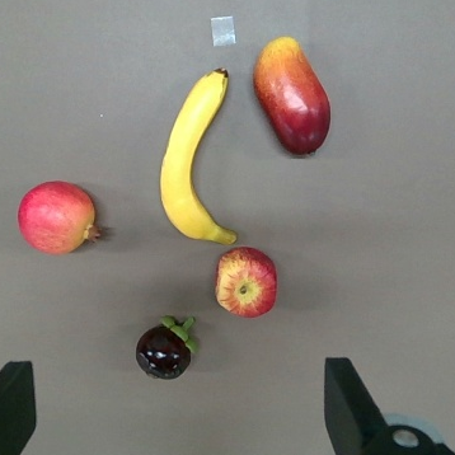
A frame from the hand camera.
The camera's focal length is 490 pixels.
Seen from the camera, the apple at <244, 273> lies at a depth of 51.0 centimeters.
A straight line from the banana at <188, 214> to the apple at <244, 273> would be 8.6 centimeters long.
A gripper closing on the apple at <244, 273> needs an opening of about 6.2 centimeters.
